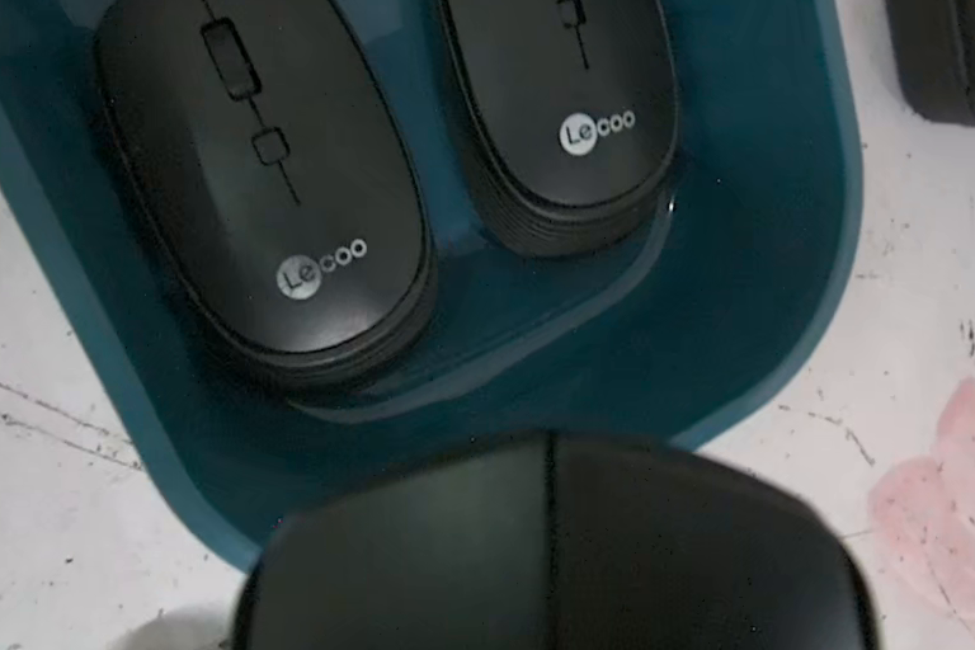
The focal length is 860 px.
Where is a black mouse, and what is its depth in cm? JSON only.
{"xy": [244, 100], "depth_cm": 17.9}
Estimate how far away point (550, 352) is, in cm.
23.5
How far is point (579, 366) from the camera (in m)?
0.229
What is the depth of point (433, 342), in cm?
22.5
